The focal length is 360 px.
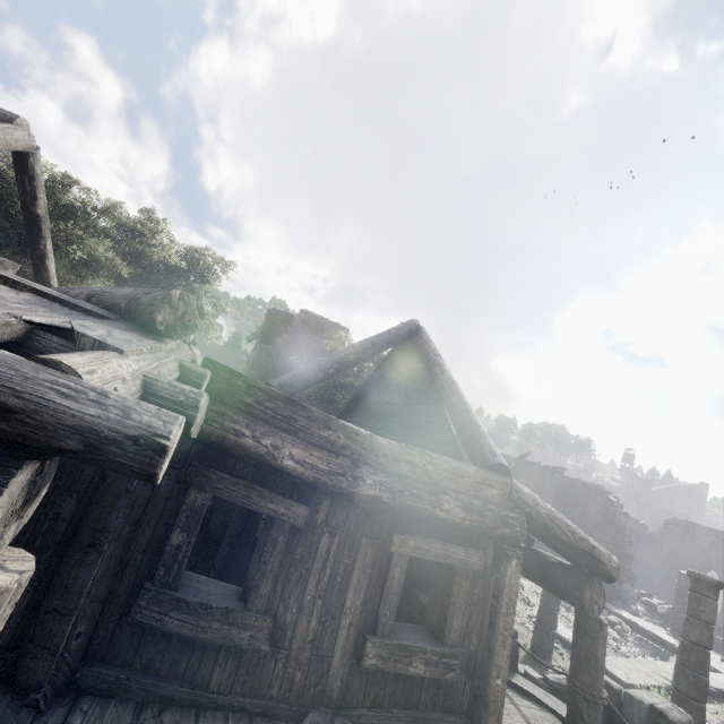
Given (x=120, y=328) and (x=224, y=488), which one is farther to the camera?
(x=224, y=488)

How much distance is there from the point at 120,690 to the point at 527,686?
6.48 m

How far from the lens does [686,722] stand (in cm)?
580

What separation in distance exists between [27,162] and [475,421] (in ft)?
32.8

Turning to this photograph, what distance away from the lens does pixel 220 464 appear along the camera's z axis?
3875 mm

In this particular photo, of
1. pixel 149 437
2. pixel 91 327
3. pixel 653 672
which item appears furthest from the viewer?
pixel 653 672

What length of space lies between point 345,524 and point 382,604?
1.00m

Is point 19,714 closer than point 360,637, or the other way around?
point 19,714

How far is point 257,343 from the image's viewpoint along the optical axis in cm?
2878

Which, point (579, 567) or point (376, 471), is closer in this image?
point (376, 471)

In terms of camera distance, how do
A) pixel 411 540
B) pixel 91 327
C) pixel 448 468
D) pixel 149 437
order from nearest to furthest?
pixel 149 437
pixel 91 327
pixel 411 540
pixel 448 468

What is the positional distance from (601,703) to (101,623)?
6445mm

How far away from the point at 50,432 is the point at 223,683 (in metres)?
3.58

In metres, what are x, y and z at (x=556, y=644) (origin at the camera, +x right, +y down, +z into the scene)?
(6.33, 9.20, 11.80)

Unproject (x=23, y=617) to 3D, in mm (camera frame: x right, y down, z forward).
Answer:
(-2868, 2159, 3064)

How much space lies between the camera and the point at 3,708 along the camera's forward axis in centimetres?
275

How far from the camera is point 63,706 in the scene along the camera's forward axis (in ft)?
9.73

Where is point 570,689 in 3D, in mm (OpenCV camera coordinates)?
(3070, 4817, 5324)

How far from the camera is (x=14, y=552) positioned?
1.77m

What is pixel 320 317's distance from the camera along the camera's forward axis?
92.7 ft

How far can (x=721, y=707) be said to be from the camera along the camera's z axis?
1144 centimetres

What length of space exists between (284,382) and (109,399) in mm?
4851

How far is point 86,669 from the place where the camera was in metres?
3.16
